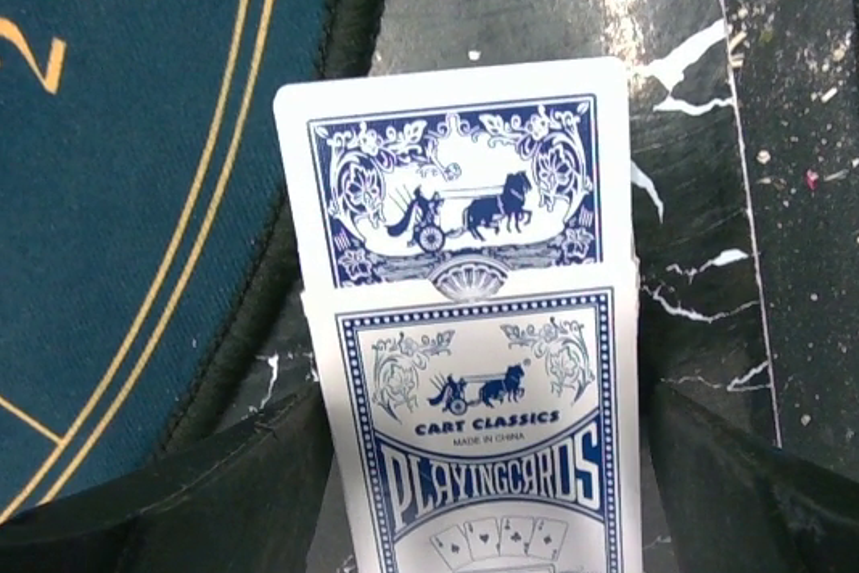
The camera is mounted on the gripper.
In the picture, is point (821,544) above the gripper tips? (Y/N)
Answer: N
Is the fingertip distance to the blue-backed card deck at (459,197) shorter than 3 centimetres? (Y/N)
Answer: N
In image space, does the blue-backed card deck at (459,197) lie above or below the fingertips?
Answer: above
